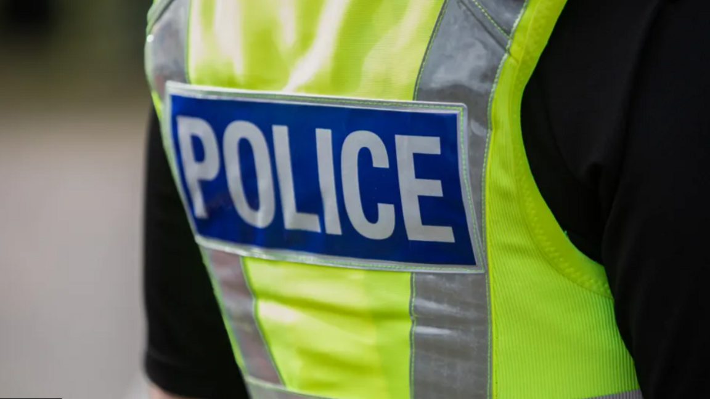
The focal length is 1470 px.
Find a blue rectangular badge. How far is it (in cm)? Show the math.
Location: (325, 178)
Edge pixels: (167, 148), (472, 205)
Size in pixels = √((472 − 167)² + (205 − 148)²) = 310 px
Real size ≈ 22.5 cm
Depth = focal length × real size ÷ size in pixels = 1470 × 22.5 ÷ 310 = 106.7 cm
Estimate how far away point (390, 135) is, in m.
1.031
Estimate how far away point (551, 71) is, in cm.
96.5
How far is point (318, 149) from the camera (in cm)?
106.1
